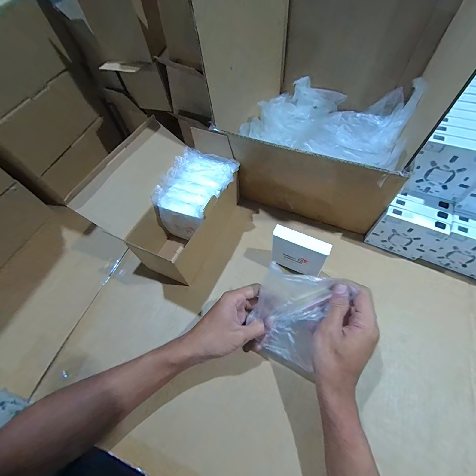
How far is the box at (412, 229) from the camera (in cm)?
39.2
